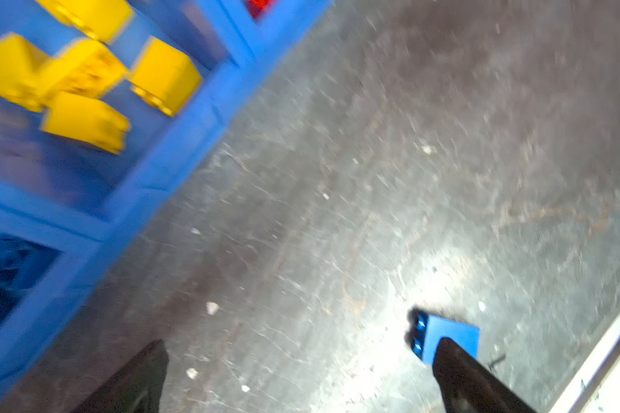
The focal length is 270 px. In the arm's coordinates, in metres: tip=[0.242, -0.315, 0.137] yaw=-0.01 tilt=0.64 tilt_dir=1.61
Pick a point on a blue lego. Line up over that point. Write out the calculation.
Blue lego: pixel (433, 328)
Spot straight below the gripper: (303, 295)
Offset right in the image ~ 0.096 m
Offset up in the image ~ -0.020 m
Image right, in the arm's axes = (cos(yaw), sin(yaw)) = (cos(-0.01), sin(-0.01)) = (1.000, -0.010)
Image up, in the arm's axes = (-sin(yaw), cos(yaw)) = (0.010, 1.000)
Move = offset right * image right + offset up * image up = 0.096 * (1.000, -0.010) + (-0.020) * (0.010, 1.000) = (0.096, -0.021) m
Goal = tip + move = (0.242, -0.315) + (0.096, -0.021) = (0.338, -0.336) m
Distance to move = sqrt(0.096**2 + (-0.021)**2) = 0.098 m
Lined up before the move (within 0.02 m)? 0.098 >= 0.02, so no
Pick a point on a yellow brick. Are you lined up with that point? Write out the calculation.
Yellow brick: pixel (164, 79)
Spot straight below the gripper: (303, 295)
Offset right in the image ~ -0.105 m
Offset up in the image ~ 0.155 m
Image right, in the arm's axes = (cos(yaw), sin(yaw)) = (cos(-0.01), sin(-0.01)) = (1.000, -0.010)
Image up, in the arm's axes = (-sin(yaw), cos(yaw)) = (0.010, 1.000)
Move = offset right * image right + offset up * image up = -0.105 * (1.000, -0.010) + 0.155 * (0.010, 1.000) = (-0.103, 0.156) m
Goal = tip + move = (0.242, -0.315) + (-0.103, 0.156) = (0.139, -0.159) m
Distance to move = sqrt((-0.103)**2 + 0.156**2) = 0.187 m
Lined up (within 0.02 m)? 0.187 >= 0.02, so no
